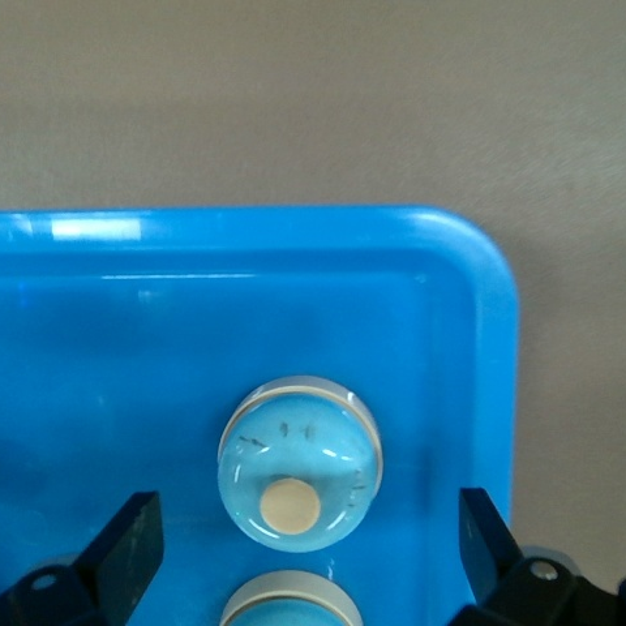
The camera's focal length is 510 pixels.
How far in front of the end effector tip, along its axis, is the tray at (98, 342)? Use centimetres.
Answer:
~4.5 centimeters
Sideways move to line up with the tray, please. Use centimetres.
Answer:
8.8 centimeters left
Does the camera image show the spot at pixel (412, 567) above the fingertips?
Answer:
no
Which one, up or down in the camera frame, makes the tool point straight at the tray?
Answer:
up
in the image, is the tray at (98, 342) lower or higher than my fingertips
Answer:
higher
